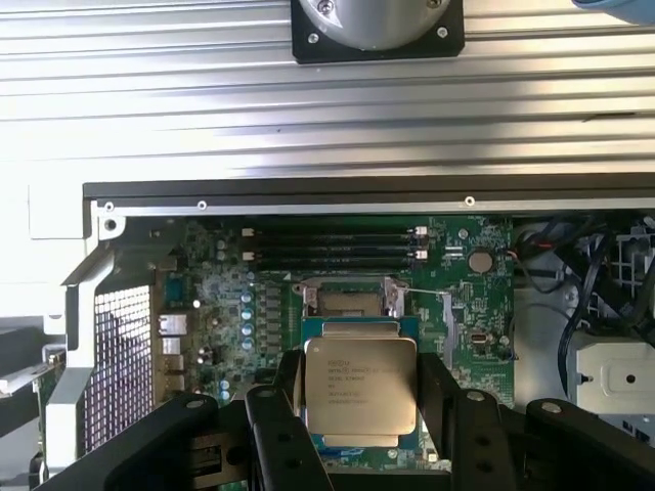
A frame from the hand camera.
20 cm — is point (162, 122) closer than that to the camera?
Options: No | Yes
No
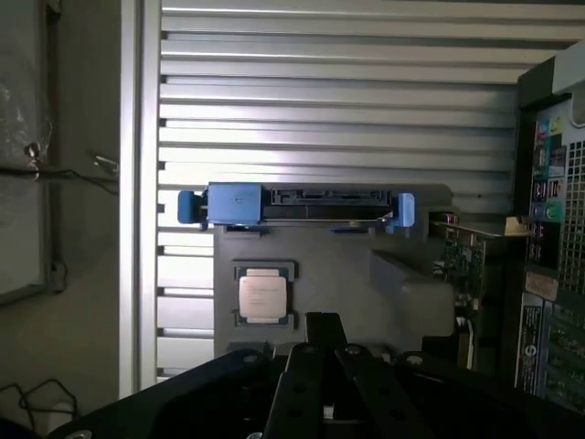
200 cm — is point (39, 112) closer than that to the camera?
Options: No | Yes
Yes
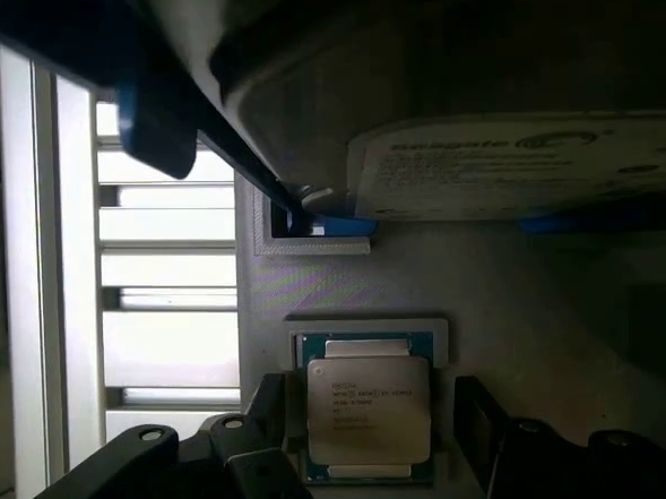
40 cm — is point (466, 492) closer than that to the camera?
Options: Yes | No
Yes
